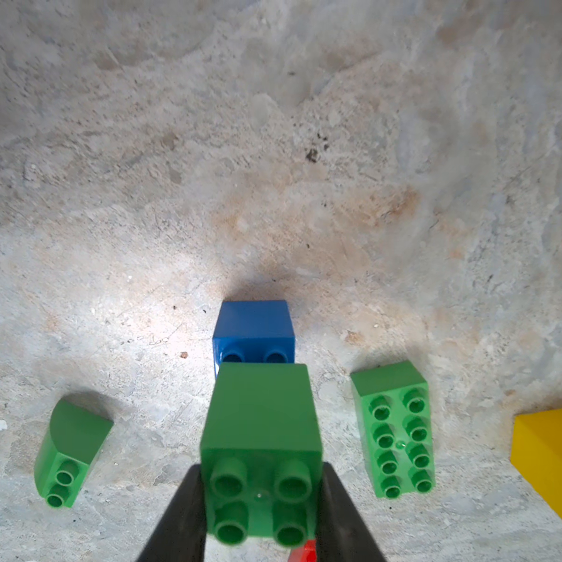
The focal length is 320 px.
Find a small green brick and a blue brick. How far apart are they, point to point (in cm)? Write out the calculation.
Small green brick: pixel (389, 389), depth ≈ 15.1 cm
Blue brick: pixel (255, 330), depth ≈ 12.6 cm
Offset in the image plane ≈ 7.0 cm
Depth offset = 15.1 - 12.6 = 2.5 cm
Total distance = √(offset in the image plane² + depth offset²) = √(7.0² + 2.5²) = 7.4 cm
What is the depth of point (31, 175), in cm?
13.9
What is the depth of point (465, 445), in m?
0.185
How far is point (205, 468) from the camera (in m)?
0.083
